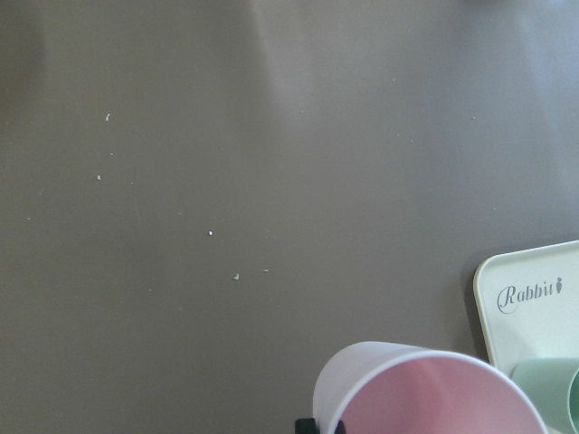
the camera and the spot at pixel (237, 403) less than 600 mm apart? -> yes
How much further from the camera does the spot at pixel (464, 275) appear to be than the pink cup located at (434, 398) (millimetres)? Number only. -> 223
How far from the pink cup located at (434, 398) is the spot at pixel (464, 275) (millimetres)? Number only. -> 251
